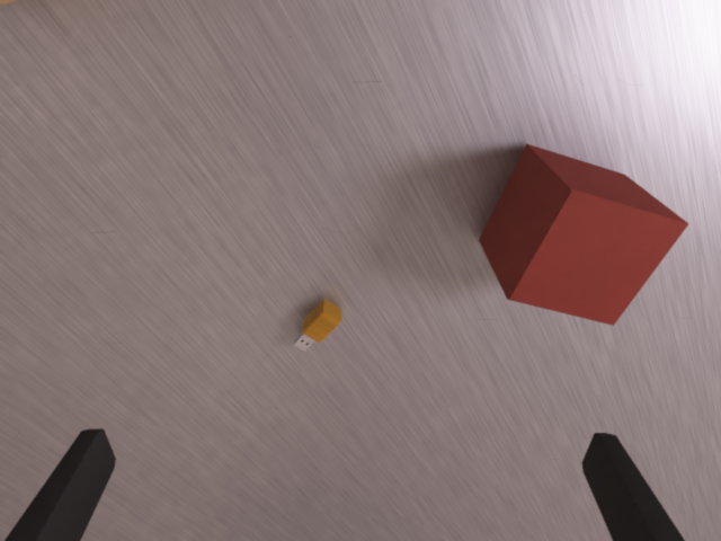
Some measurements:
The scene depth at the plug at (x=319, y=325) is 0.271 metres.
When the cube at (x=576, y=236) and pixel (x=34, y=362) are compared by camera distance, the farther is pixel (x=34, y=362).
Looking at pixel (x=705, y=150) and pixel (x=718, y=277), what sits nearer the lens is pixel (x=705, y=150).
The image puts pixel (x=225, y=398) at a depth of 0.317 metres.
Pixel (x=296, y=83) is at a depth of 0.214 metres.
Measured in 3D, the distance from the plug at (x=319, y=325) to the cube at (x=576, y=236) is 0.140 metres.
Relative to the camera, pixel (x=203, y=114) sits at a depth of 0.219 metres.
